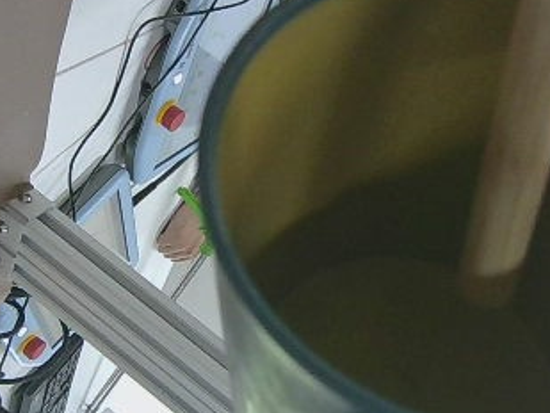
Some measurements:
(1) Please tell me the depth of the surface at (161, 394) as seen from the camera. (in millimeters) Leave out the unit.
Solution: 562
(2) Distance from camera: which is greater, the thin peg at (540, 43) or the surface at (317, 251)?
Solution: surface at (317, 251)
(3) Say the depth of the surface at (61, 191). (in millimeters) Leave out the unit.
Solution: 902
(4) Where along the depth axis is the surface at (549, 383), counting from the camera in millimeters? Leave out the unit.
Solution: 154
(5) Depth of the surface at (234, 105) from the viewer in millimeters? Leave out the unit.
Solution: 116
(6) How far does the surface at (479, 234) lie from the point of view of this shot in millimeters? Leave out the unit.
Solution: 144
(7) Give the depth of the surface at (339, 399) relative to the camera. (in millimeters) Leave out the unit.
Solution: 88
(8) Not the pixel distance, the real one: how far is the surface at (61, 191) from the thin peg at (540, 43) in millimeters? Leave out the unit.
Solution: 833
